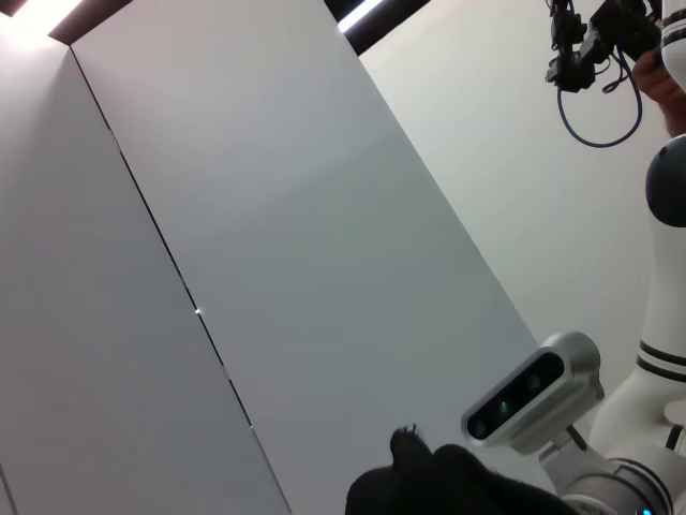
how far past pixel column 23, row 83 is pixel column 148, row 20, depth-wise
Give it in inches.
Answer:
6.0 inches
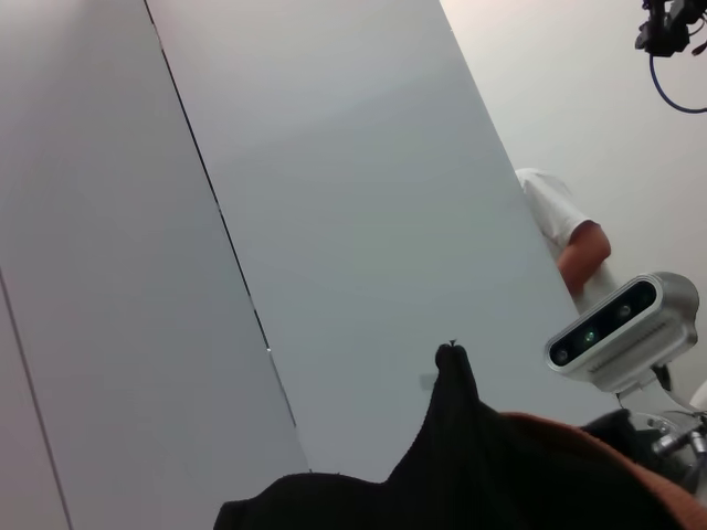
how far past pixel column 483, row 157 is pixel column 508, row 54, depth-wise
Give it in inches.
Answer:
58.5 inches
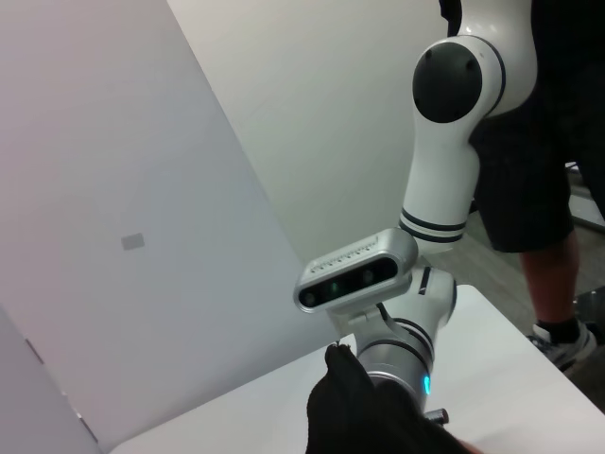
how far past pixel column 263, row 198 is pixel column 258, row 25, depth-wise
Give it in inches.
Answer:
44.1 inches
